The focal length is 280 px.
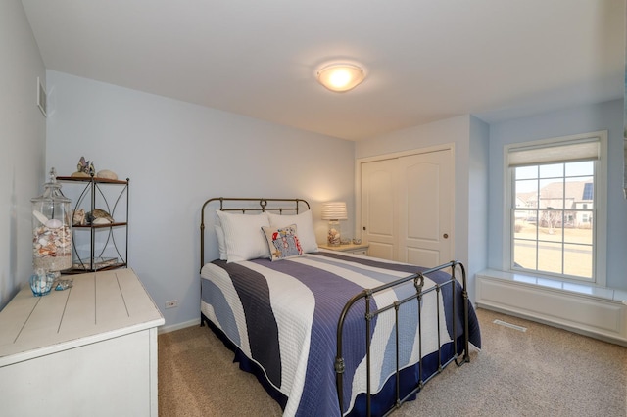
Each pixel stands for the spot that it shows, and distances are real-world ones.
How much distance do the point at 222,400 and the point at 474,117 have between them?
3822mm

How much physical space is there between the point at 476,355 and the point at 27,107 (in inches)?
147

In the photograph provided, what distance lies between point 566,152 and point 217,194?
4.00 meters

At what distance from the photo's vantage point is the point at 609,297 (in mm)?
2676

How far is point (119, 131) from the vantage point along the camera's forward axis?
2619 millimetres

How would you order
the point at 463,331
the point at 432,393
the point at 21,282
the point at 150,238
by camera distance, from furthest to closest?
the point at 150,238
the point at 463,331
the point at 432,393
the point at 21,282

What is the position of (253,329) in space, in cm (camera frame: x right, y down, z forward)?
(-41, 83, 193)

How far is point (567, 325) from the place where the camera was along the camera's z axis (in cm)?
289

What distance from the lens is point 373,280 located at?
2.06m

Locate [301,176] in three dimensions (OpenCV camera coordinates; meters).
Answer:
(-0.17, -0.45, 4.02)

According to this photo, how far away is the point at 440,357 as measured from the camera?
6.81ft

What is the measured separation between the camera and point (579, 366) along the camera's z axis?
227 centimetres

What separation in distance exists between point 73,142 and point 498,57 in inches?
137

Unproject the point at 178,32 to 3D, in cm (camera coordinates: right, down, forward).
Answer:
(-86, -113, 182)

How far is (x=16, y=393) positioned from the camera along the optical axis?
35.2 inches

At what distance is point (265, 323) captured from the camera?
1794 mm

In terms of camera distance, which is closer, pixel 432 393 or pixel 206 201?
pixel 432 393

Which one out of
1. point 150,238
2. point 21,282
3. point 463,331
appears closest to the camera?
point 21,282

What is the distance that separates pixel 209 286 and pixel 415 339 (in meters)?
1.88

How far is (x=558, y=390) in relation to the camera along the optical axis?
1.97 m

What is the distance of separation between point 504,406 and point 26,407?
240cm

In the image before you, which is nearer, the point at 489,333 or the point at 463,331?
the point at 463,331

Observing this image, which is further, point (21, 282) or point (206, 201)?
point (206, 201)
